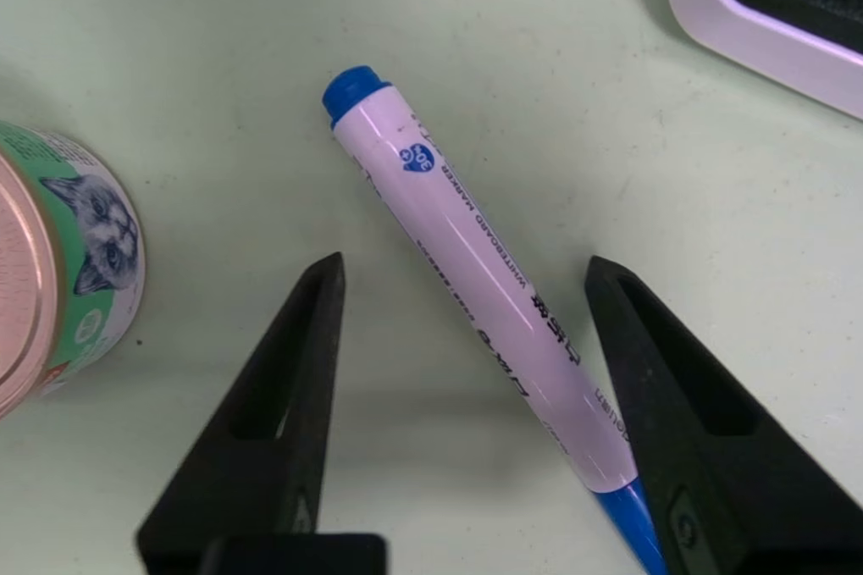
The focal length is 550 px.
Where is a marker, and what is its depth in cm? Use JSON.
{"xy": [489, 295], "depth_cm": 11.6}
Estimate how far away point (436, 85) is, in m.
0.124
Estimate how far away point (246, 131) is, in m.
0.127
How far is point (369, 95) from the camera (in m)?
0.110
